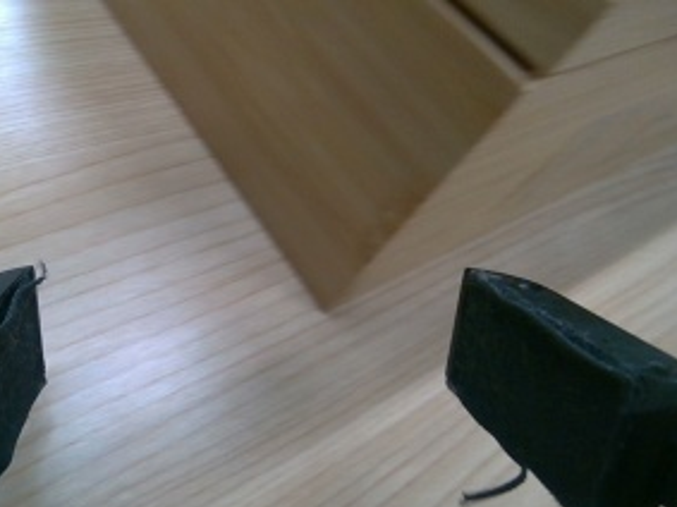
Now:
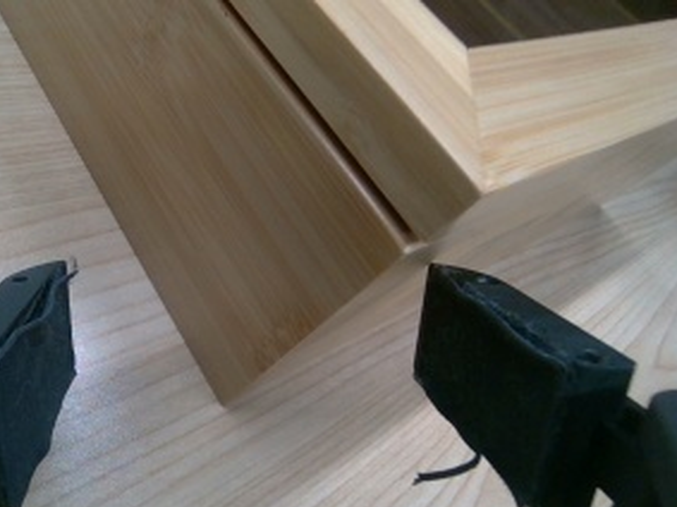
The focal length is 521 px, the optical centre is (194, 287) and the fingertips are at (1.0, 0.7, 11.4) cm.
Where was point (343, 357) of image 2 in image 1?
[439, 270]
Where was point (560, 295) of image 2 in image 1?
[657, 218]
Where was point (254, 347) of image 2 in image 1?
[358, 239]
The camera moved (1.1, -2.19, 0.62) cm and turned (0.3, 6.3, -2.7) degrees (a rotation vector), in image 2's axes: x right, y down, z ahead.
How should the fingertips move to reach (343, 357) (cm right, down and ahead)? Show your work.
In image 1: (439, 270)
Lens distortion: small
Without the rotation = (439, 270) rotated by (-0.3, -6.3, 2.7) degrees = (373, 283)
Shift in y = 283 − 357 = -74 px
Pixels from centre = 283 − 287 = -4 px
Depth = (focal length × move down − pixels from centre × move ahead) ÷ shift = (521 × (-2.19) − (-4) × 0.62) ÷ (-74) = (-1140.99 − (-2.48)) ÷ (-74) = -1138.51 ÷ (-74) = 15.4 cm
Right of the camera = (x − centre x) × depth ÷ focal length = (343 − 194) × 15.4 ÷ 521 = 4.4 cm
Down from the camera = (y − centre y) × depth ÷ focal length = (357 − 287) × 15.4 ÷ 521 = 2.1 cm
Offset = (right, down, depth) − fingertips = (4.4, 2.1, 15.4) − (1.0, 0.7, 11.4) = (3.4, 1.4, 4.0) cm
Would closing now pinch that exact spot? no
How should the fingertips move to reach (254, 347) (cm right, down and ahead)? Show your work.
In image 1: (358, 239)
Lens distortion: small
Without the rotation = (358, 239) rotated by (-0.3, -6.3, 2.7) degrees = (299, 249)
Shift in y = 249 − 347 = -98 px
Pixels from centre = 249 − 287 = -38 px
Depth = (focal length × move down − pixels from centre × move ahead) ÷ shift = (521 × (-2.19) − (-38) × 0.62) ÷ (-98) = (-1140.99 − (-23.56)) ÷ (-98) = -1117.43 ÷ (-98) = 11.4 cm
Right of the camera = (x − centre x) × depth ÷ focal length = (254 − 194) × 11.4 ÷ 521 = 1.3 cm
Down from the camera = (y − centre y) × depth ÷ focal length = (347 − 287) × 11.4 ÷ 521 = 1.3 cm
Offset = (right, down, depth) − fingertips = (1.3, 1.3, 11.4) − (1.0, 0.7, 11.4) = (0.3, 0.6, 0.0) cm
Would closing now pinch that exact spot? yes
